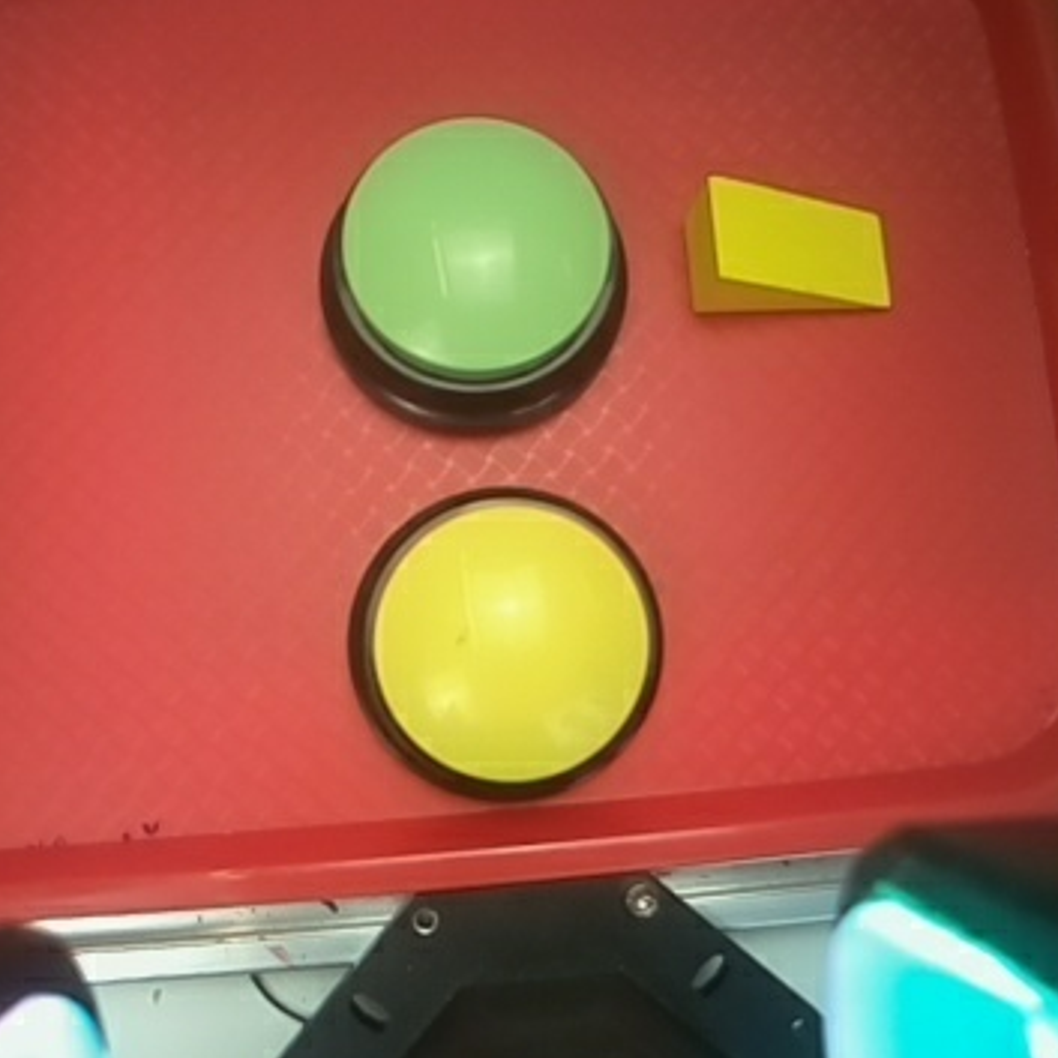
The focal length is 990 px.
**Question:** what is distance of the small smooth yellow wedge block seen at (771, 250) to the camera
(in cm) Roughly is fine. Leave out the unit.
**Answer:** 28

**Question:** I need the width of the green button seen at (478, 235). (in cm) Roughly is fine. Leave out the unit.
**Answer:** 7

**Question:** Before I do anything, I need to know how wide the small smooth yellow wedge block seen at (771, 250) is. (in cm) Roughly is fine. Leave out the unit.
**Answer:** 3

**Question:** What is the depth value of the green button seen at (478, 235), in cm? Roughly is fine. Leave out the unit.
**Answer:** 25

